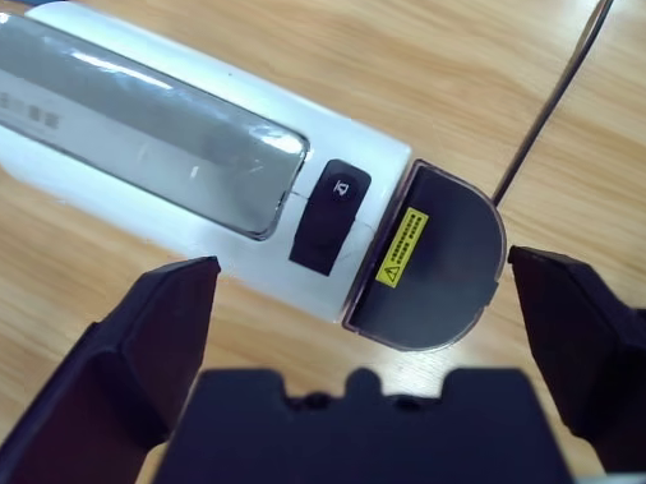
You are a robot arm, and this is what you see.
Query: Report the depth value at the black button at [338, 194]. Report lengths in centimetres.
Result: 15.9 centimetres
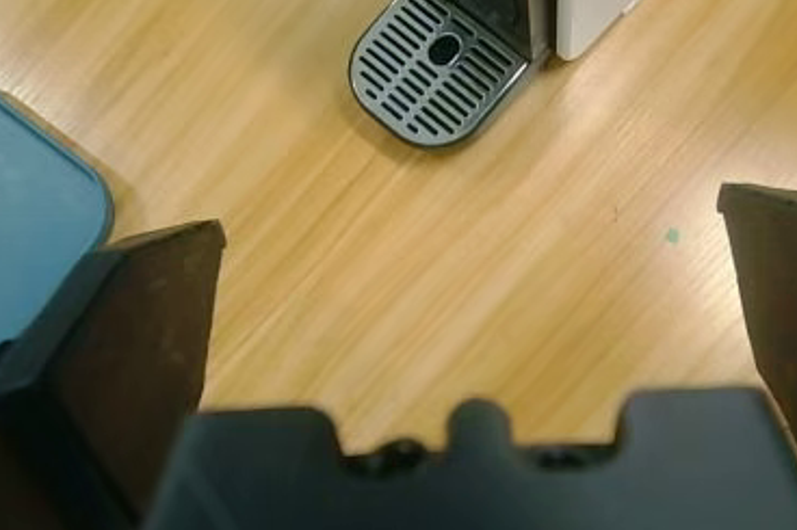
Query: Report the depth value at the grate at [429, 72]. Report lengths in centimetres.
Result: 34.8 centimetres
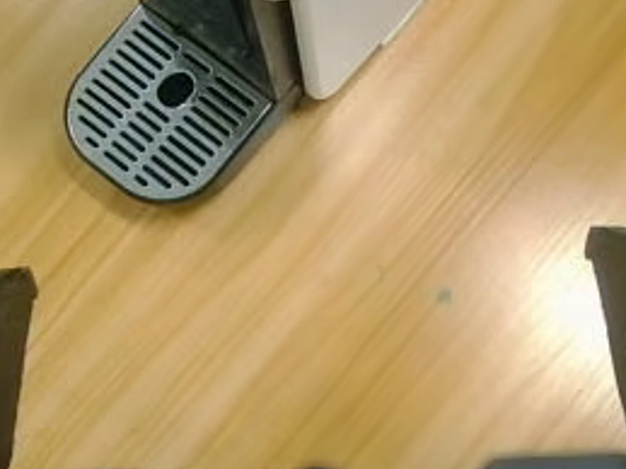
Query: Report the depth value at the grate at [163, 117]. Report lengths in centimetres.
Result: 33.4 centimetres
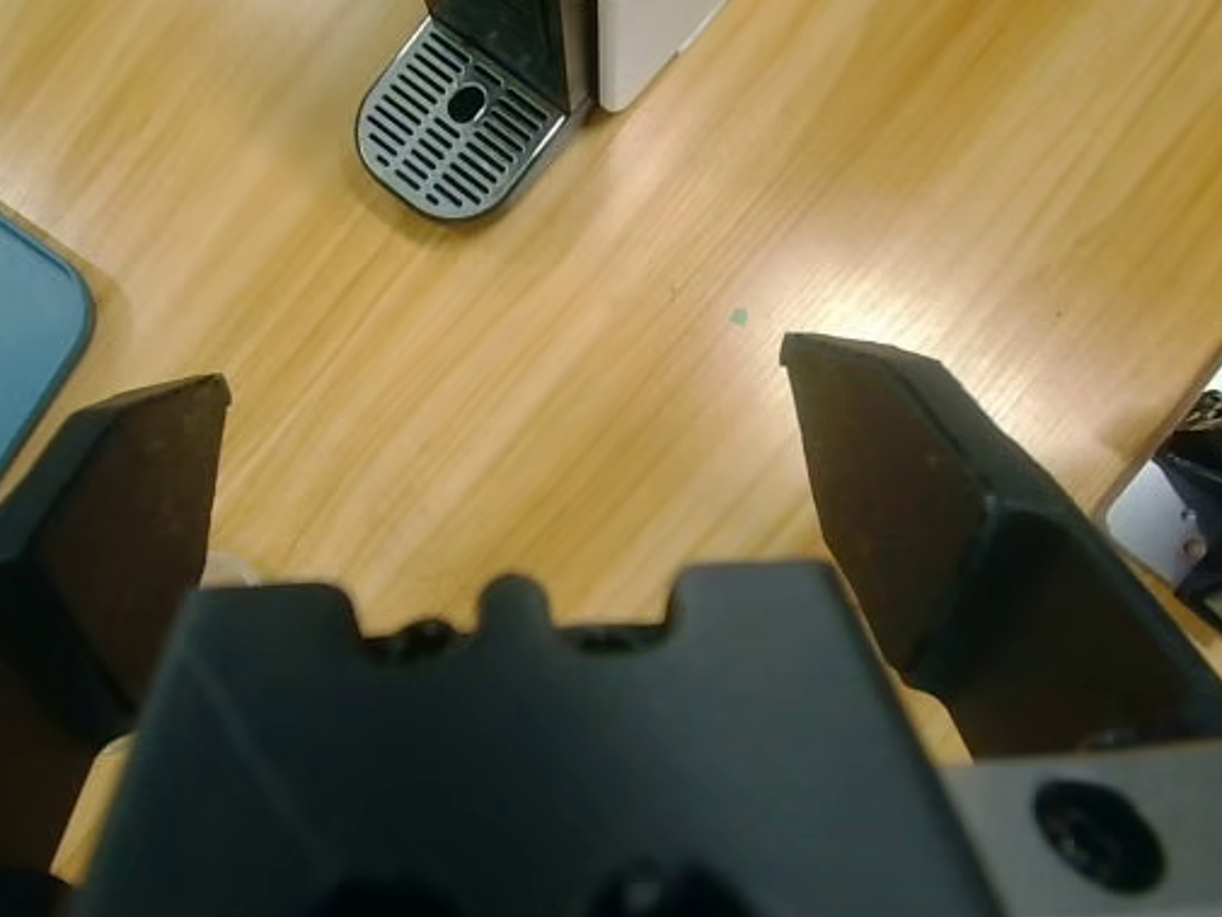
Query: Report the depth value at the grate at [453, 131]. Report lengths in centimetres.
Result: 33.0 centimetres
